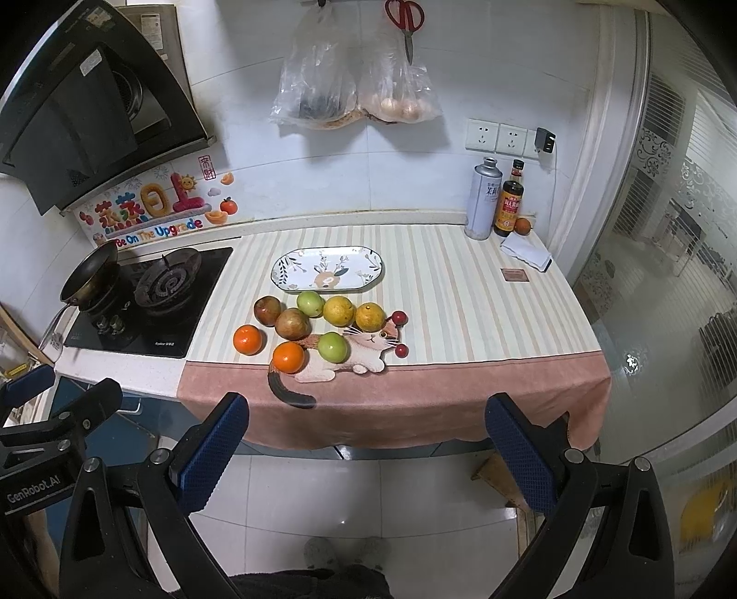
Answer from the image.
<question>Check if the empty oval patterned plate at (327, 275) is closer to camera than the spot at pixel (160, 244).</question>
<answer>Yes.</answer>
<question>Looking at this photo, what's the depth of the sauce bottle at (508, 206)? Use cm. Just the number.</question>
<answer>71.6</answer>
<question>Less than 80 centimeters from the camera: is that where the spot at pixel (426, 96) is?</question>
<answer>Yes.</answer>
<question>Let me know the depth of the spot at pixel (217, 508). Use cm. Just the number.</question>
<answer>95.2</answer>
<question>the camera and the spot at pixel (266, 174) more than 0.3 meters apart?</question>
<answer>Yes.</answer>
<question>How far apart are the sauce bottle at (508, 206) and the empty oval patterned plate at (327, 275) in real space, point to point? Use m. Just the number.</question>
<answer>0.556</answer>
